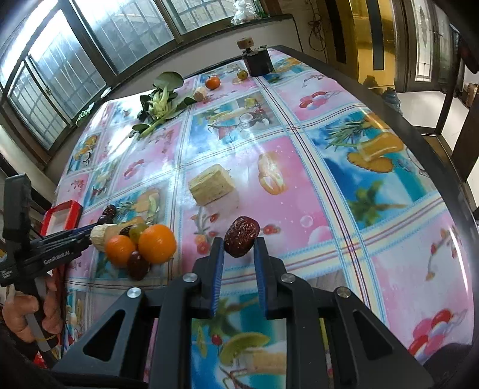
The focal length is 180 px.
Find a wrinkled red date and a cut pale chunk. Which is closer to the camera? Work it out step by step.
Wrinkled red date: at (240, 237), depth ≈ 12.3 cm
Cut pale chunk: at (212, 184), depth ≈ 16.0 cm
Depths: 12.3 < 16.0
Answer: wrinkled red date
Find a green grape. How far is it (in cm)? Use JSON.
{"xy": [135, 231], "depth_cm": 16.4}
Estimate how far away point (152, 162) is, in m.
0.262
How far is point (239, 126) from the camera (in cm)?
23.3
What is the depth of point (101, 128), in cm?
42.4
